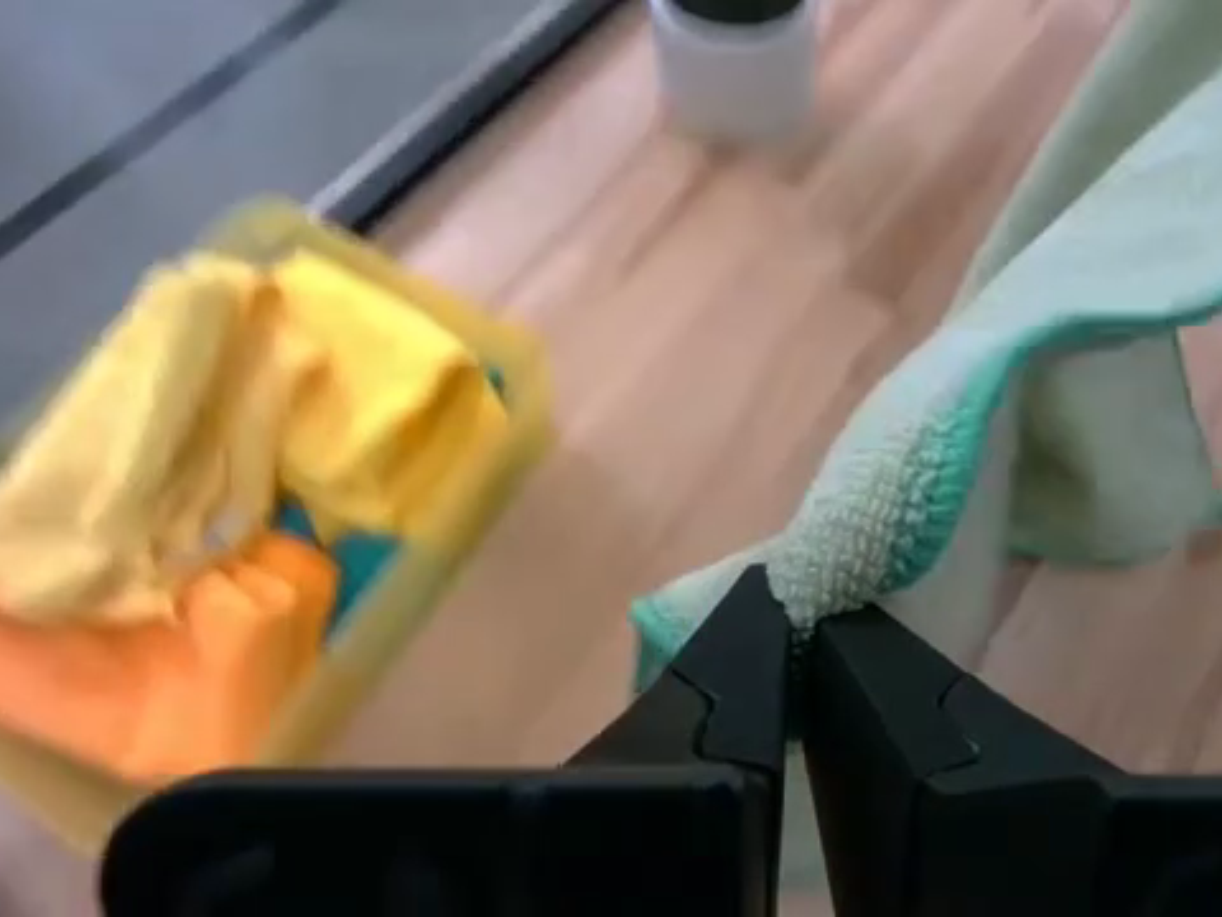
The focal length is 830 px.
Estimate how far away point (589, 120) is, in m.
0.523
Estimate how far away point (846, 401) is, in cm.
44.4
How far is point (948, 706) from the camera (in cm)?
6.7
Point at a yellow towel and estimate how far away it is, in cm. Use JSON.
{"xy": [260, 378], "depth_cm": 37.0}
